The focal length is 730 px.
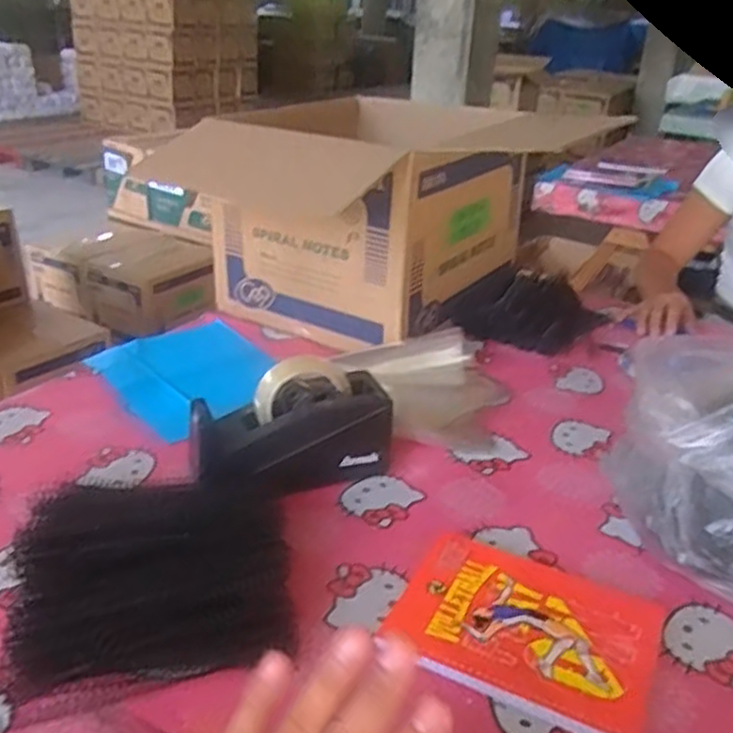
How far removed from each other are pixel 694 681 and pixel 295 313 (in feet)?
2.405

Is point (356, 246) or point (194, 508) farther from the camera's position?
point (356, 246)

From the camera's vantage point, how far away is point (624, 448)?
29.34 inches

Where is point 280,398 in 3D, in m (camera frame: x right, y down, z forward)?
(-0.090, 0.034, 0.760)

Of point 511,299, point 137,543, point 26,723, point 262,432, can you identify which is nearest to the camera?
point 26,723

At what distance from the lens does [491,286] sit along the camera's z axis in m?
1.249

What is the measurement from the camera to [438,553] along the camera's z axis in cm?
66.2

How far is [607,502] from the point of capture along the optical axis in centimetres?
77.0

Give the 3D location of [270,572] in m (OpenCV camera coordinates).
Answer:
(-0.078, 0.167, 0.592)

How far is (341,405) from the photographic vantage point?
0.750 m

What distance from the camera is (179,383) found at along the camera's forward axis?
3.281 ft

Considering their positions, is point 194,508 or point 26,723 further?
point 194,508

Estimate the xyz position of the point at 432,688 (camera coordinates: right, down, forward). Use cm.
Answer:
(4.9, 23.8, 54.0)

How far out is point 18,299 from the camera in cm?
246.6

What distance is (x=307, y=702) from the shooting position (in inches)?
11.50

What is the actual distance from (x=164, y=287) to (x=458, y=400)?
2083mm

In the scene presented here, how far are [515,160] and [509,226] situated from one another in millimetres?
111

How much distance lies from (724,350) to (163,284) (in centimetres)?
239.3

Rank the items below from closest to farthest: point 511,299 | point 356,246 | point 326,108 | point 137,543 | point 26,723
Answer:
point 26,723 < point 137,543 < point 356,246 < point 511,299 < point 326,108

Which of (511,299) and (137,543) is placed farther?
(511,299)

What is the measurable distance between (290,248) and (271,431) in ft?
1.329

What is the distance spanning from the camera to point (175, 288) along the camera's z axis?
9.196 ft

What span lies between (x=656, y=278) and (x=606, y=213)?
85.1cm
